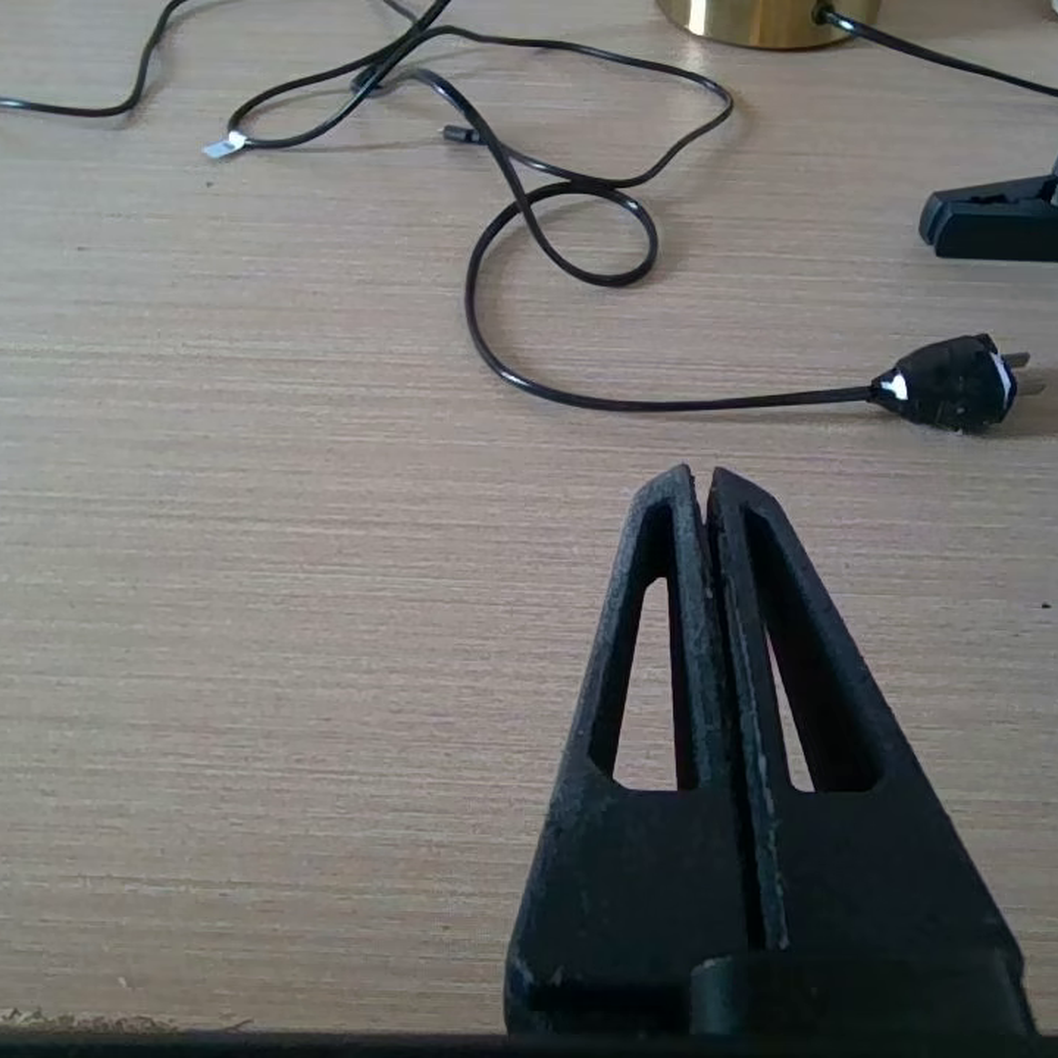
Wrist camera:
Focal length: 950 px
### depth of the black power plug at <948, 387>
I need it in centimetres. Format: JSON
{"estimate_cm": 34.1}

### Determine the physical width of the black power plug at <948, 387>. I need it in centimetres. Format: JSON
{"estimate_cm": 3.3}

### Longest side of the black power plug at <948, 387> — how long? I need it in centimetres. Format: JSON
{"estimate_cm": 5.2}

